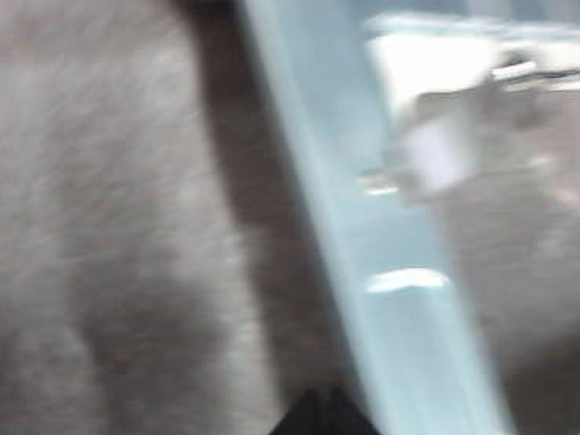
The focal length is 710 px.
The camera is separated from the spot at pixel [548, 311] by 23.1 cm.
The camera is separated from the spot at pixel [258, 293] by 17.9 cm.
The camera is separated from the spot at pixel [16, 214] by 15.7 cm.
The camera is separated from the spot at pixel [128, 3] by 18.8 cm.
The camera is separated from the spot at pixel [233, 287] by 17.6 cm.
